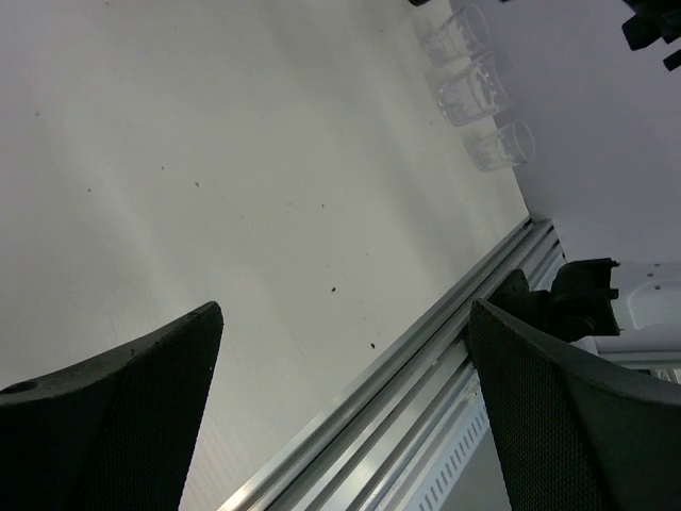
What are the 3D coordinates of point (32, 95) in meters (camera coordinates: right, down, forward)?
(-0.189, -0.098, 0.249)

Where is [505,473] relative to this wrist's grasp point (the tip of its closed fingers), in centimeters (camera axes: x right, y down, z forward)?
(4.6, 4.2, -3.3)

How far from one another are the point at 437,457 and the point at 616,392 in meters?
0.411

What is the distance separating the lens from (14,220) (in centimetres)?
23.1

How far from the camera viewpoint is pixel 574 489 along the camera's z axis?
0.263 ft

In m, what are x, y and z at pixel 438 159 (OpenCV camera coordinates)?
(0.123, -0.131, 0.554)

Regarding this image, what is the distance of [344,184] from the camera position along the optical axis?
0.419 metres

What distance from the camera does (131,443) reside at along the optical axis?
0.288ft

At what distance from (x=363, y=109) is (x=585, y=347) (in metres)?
0.626

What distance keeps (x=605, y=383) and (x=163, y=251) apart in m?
0.271

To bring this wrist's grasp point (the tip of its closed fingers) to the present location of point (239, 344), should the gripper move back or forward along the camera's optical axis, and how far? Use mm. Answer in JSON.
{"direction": "forward", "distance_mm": 159}

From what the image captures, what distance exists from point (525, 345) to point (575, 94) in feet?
2.372

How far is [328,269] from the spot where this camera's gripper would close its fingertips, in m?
0.234

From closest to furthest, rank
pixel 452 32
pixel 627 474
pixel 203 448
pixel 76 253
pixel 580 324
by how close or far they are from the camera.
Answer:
pixel 627 474
pixel 76 253
pixel 203 448
pixel 580 324
pixel 452 32

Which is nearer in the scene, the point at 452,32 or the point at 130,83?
the point at 130,83

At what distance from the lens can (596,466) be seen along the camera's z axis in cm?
7.3

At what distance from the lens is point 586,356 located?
9.4 centimetres

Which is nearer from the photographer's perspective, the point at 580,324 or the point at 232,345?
the point at 232,345

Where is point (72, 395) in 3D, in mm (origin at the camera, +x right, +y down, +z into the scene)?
(-47, 24, 71)

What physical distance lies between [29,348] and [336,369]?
223 mm

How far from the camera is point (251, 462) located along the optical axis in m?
0.297

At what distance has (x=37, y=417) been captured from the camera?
6.2 cm

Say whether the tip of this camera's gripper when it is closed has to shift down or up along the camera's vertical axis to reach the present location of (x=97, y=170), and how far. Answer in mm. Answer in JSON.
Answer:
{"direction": "up", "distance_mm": 74}

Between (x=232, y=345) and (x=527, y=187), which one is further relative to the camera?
(x=527, y=187)

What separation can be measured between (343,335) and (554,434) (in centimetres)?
29.8

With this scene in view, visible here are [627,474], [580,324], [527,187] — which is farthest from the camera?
[527,187]

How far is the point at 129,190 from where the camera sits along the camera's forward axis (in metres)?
0.276
